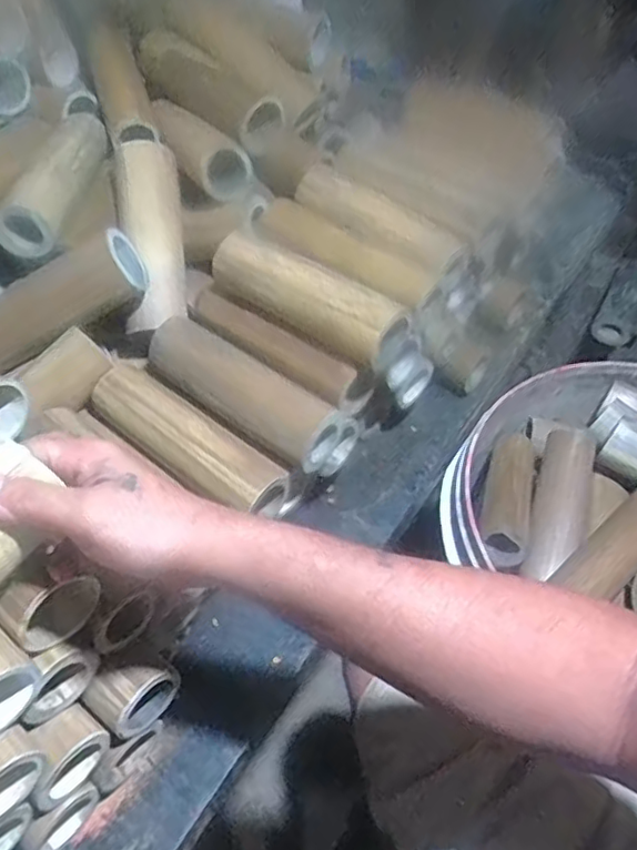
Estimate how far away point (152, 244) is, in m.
0.590
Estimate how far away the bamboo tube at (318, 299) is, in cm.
57.0
